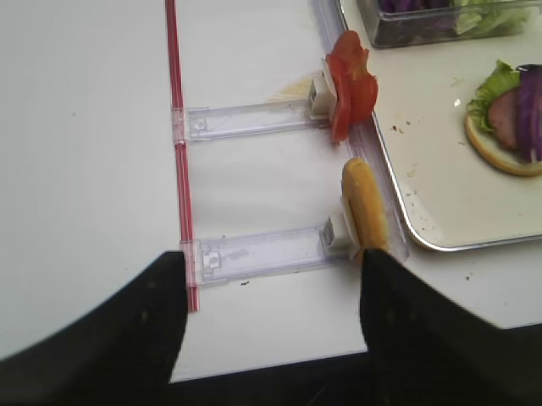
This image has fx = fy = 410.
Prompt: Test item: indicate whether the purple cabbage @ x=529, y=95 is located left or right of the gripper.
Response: It's right for the purple cabbage @ x=529, y=95.

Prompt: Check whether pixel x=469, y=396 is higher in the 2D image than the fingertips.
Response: No.

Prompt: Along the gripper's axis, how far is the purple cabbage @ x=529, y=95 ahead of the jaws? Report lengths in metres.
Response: The purple cabbage @ x=529, y=95: 0.271 m.

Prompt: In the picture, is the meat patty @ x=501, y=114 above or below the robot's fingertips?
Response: In the picture, the meat patty @ x=501, y=114 is above the robot's fingertips.

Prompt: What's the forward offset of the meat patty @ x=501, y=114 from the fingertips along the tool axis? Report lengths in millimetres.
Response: Roughly 275 mm.

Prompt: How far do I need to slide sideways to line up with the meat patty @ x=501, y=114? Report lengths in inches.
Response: Just about 8.4 in right.

